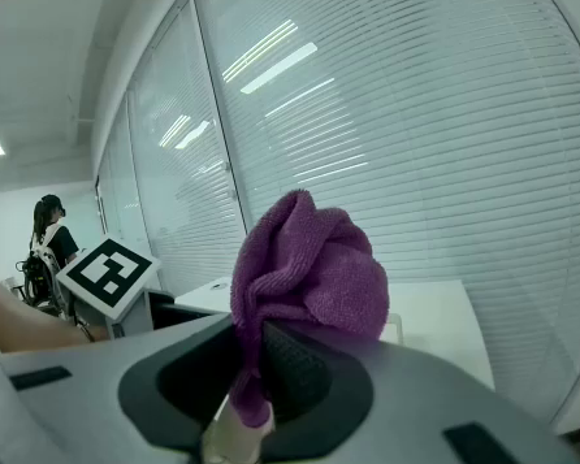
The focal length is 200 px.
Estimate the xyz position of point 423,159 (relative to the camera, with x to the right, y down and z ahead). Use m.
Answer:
(0.310, -0.156, 0.404)

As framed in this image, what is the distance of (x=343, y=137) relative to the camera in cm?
47.8

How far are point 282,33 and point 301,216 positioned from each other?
27.87 inches

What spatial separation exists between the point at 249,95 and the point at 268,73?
0.339ft

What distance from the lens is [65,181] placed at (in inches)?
87.08

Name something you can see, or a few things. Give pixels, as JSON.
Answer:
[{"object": "person", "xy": [51, 237]}]

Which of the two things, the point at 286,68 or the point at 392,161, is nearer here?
the point at 392,161

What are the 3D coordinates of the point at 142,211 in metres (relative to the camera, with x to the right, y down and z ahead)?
(-1.158, -0.148, 1.266)

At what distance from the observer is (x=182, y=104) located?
750 mm

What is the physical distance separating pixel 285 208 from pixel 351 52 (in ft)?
1.827

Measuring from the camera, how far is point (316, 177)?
21.54 inches

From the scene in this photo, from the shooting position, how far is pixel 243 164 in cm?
66.4

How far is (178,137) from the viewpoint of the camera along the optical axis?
816 millimetres

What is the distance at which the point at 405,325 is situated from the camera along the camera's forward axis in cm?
33.3

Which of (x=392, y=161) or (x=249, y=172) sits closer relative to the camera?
(x=392, y=161)

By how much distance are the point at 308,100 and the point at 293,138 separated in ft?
0.386

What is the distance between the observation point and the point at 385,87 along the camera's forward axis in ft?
1.286

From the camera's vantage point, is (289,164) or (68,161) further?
(68,161)
